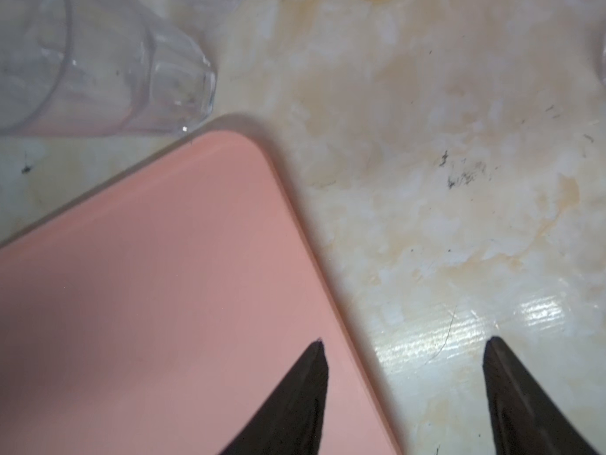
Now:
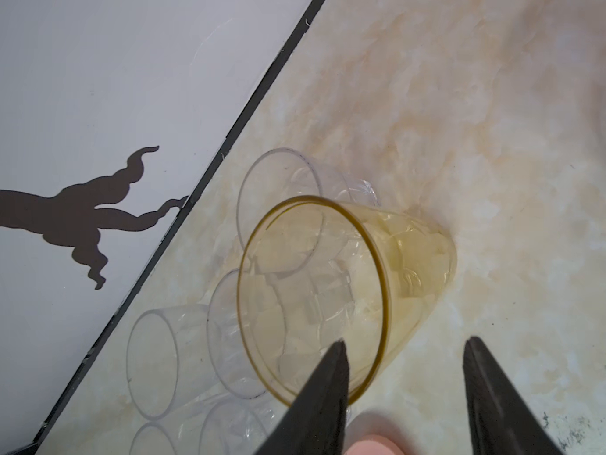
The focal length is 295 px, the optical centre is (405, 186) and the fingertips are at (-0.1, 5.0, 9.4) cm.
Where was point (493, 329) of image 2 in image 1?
[429, 58]
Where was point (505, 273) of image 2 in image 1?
[467, 0]
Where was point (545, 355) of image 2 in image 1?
[471, 97]
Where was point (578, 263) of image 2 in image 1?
[547, 13]
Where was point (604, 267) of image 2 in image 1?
[569, 27]
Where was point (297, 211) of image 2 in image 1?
out of view
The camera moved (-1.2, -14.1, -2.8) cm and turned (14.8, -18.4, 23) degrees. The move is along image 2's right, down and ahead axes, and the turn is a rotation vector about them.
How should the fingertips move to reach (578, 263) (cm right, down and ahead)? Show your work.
Same point in image 1: (547, 13)
Lens distortion: small
Corrected for the turn = (547, 13) rotated by (-14.8, 18.4, -23) degrees = (579, 22)
Parallax in y = 22 - 263 = -241 px
Pixels from centre = 22 - 186 = -164 px
Depth = (focal length · move down - pixels from centre · move ahead) / parallax = (295 · (-14.1) - (-164) · (-2.8)) / (-241) = (-4159.5 - 459.2) / (-241) = -4618.7 / (-241) = 19.2 cm
Right of the camera ≈ 11.2 cm
Down from the camera ≈ 4.7 cm
Offset = (right, down, depth) - fingertips = (11.2, 4.7, 19.2) - (-0.1, 5.0, 9.4) = (11.3, -0.3, 9.8) cm
Between the fingers? no
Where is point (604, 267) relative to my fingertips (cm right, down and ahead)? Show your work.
Same point in image 1: (569, 27)
Lens distortion: small
Corrected for the turn = (569, 27) rotated by (-14.8, 18.4, -23) degrees = (610, 20)
Parallax in y = 20 - 267 = -247 px
Pixels from centre = 20 - 186 = -166 px
Depth = (focal length · move down - pixels from centre · move ahead) / parallax = (295 · (-14.1) - (-166) · (-2.8)) / (-247) = (-4159.5 - 464.8) / (-247) = -4624.3 / (-247) = 18.7 cm
Right of the camera ≈ 12.6 cm
Down from the camera ≈ 4.8 cm
Offset = (right, down, depth) - fingertips = (12.6, 4.8, 18.7) - (-0.1, 5.0, 9.4) = (12.7, -0.2, 9.3) cm
Between the fingers? no
